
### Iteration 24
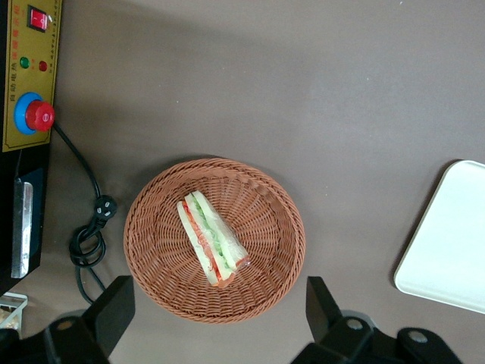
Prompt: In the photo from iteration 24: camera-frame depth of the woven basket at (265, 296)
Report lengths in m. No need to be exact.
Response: 0.51


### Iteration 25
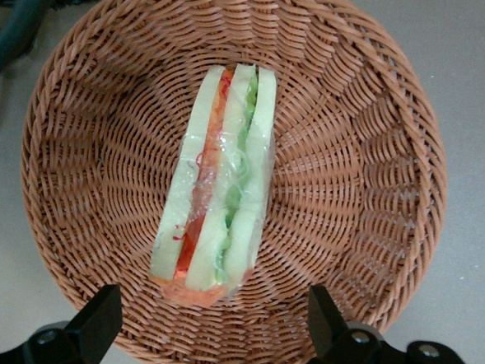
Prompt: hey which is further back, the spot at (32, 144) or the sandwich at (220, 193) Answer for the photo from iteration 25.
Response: spot at (32, 144)


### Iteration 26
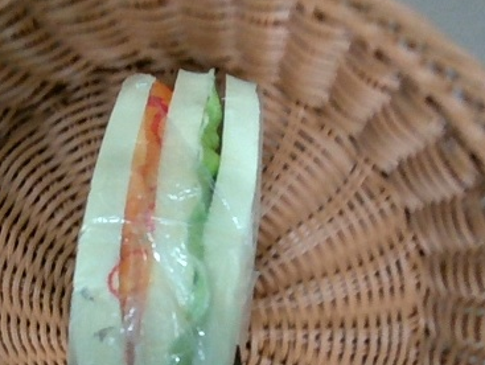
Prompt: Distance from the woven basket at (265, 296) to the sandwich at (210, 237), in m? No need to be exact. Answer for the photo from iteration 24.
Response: 0.17


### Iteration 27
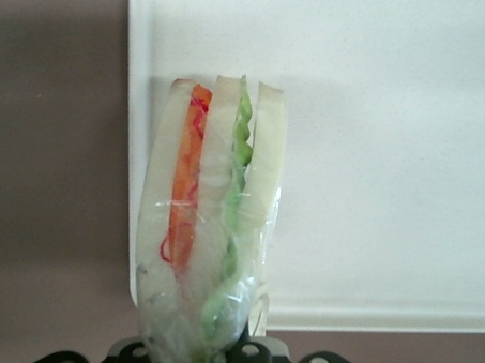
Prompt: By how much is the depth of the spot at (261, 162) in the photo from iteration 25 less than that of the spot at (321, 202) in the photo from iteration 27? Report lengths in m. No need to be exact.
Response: 0.08


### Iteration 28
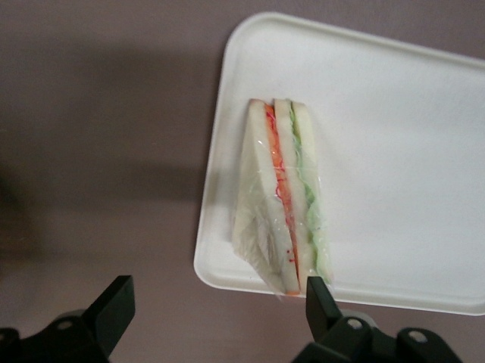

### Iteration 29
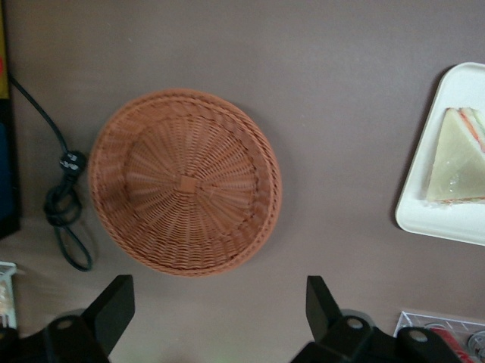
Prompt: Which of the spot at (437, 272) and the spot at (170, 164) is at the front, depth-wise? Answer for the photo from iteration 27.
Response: spot at (170, 164)

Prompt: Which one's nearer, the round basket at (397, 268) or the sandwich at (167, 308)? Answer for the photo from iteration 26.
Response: sandwich

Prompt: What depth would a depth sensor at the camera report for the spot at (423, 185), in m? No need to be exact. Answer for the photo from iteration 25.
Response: 0.19

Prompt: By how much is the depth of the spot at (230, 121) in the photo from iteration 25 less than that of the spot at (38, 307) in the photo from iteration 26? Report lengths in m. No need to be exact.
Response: 0.04

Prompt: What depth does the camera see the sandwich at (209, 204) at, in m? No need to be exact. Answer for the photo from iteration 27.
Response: 0.13

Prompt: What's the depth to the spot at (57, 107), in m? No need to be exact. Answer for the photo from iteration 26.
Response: 0.21

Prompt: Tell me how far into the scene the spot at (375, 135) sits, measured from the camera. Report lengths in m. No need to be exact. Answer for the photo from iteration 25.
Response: 0.22

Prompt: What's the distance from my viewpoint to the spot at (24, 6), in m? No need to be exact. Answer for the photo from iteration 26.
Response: 0.17

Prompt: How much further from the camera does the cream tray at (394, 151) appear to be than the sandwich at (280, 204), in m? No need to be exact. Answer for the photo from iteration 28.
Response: 0.07

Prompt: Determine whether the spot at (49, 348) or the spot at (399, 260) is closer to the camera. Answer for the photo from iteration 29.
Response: spot at (49, 348)

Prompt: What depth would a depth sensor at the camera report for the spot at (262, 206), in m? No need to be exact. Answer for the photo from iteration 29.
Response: 0.46

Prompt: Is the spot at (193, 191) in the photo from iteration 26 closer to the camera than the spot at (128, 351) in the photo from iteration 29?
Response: Yes.

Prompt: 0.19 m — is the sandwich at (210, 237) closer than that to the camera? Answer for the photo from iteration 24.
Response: No.

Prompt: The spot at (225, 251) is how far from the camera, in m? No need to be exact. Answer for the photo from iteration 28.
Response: 0.31

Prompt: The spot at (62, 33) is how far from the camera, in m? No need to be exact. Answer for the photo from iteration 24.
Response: 0.44

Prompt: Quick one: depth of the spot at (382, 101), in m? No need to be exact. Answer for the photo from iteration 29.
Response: 0.44

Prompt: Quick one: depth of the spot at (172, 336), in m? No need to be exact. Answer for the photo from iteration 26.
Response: 0.13

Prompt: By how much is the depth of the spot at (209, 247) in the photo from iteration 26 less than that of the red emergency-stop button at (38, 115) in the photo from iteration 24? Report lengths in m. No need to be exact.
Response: 0.25

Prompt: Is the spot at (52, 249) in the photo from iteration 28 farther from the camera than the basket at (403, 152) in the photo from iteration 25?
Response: Yes.

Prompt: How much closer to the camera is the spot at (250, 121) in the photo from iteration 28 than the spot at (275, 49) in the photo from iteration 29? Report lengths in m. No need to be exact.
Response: 0.19

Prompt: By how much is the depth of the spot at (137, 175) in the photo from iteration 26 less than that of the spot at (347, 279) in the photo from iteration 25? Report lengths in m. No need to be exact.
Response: 0.10

